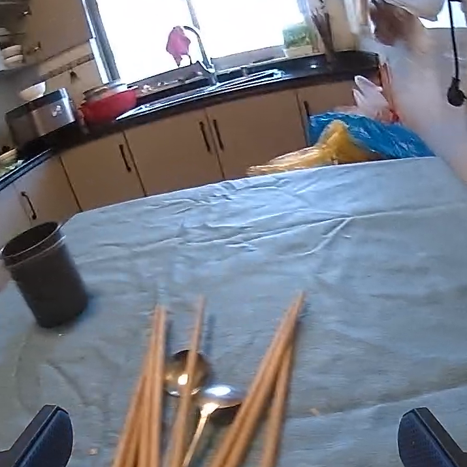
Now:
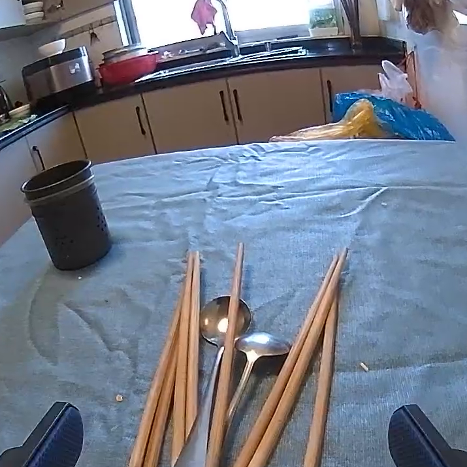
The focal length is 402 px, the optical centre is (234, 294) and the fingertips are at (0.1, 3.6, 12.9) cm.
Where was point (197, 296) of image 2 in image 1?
[161, 351]
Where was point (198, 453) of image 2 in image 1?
out of view
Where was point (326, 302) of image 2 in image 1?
[281, 348]
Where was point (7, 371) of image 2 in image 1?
out of view
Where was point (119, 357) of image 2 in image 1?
[93, 412]
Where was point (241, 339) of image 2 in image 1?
[199, 391]
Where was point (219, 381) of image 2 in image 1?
[177, 434]
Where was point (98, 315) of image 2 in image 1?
[76, 372]
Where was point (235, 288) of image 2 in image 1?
[194, 341]
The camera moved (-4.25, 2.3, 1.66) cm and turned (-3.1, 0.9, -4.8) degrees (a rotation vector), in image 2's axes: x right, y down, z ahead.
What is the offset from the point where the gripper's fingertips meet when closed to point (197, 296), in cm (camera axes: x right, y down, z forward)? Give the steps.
Match in image 1: (161, 351)
Lens distortion: small
With the camera's turn undone = (161, 351) rotated by (3.1, -0.9, 4.8) degrees = (151, 323)
Disparity in x = 151 - 197 = -46 px
Pixels from centre = 151 - 234 = -83 px
Depth = (focal length * move right - pixels from centre * move ahead) / disparity = (402 * (-4.25) - (-83) * 1.66) / (-46) = (-1708.5 - (-137.78)) / (-46) = -1570.72 / (-46) = 34.1 cm
Right of the camera = (x - centre x) * depth / focal length = (197 - 234) * 34.1 / 402 = -3.1 cm
Down from the camera = (y - centre y) * depth / focal length = (296 - 294) * 34.1 / 402 = 0.2 cm
Offset = (right, down, depth) - fingertips = (-3.1, 0.2, 34.1) - (0.1, 3.6, 12.9) = (-3.2, -3.4, 21.2) cm
Is that point where the fingertips would close? no
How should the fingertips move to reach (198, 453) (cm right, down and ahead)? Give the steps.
Match in image 1: out of view, so can't triangulate
Depth ~ 21.9 cm
Right of the camera ~ -2.0 cm
Down from the camera ~ 9.2 cm
Offset = (right, down, depth) - fingertips = (-2.0, 9.2, 21.9) - (0.1, 3.6, 12.9) = (-2.1, 5.6, 9.0) cm
Is that point where the fingertips would close? no
